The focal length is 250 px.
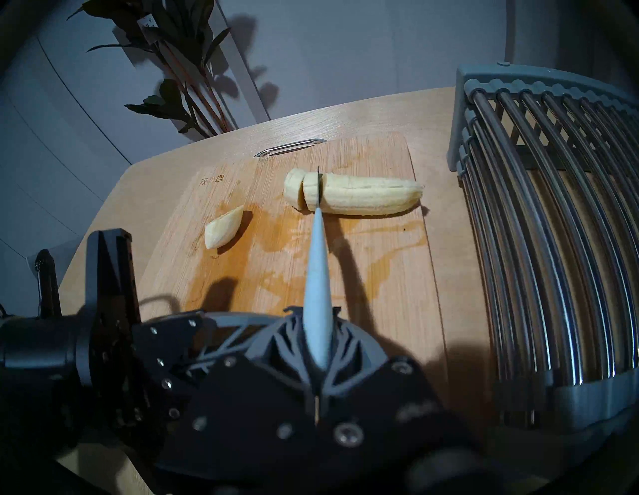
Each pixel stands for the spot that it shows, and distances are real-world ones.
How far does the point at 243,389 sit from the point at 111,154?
92.83 inches

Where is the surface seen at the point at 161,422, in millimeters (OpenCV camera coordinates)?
(-77, 86, 102)

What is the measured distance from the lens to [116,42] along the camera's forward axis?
893 millimetres

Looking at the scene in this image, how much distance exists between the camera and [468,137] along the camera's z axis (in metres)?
0.15

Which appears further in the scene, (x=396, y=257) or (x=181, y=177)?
(x=181, y=177)

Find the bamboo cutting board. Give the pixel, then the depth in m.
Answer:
(387, 277), 0.157 m

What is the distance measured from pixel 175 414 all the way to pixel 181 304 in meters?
0.10

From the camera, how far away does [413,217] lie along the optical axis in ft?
0.58

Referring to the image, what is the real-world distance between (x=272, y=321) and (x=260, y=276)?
5.6 cm

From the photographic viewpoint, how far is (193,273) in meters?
0.21

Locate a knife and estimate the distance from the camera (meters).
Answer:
(316, 270), 0.114 meters

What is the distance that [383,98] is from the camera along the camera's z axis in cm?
30.6

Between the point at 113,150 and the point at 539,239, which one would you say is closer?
the point at 539,239

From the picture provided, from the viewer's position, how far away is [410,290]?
5.85 inches

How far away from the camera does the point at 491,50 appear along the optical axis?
34.28 inches

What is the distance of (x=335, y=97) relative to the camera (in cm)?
135.9

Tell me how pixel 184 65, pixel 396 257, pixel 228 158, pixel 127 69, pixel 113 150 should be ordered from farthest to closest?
pixel 113 150 → pixel 127 69 → pixel 184 65 → pixel 228 158 → pixel 396 257

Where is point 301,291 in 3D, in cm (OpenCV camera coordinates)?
(-1.0, 3.1, 16.9)

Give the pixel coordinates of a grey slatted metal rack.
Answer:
(553,242)

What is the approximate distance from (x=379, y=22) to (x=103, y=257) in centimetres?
146.6
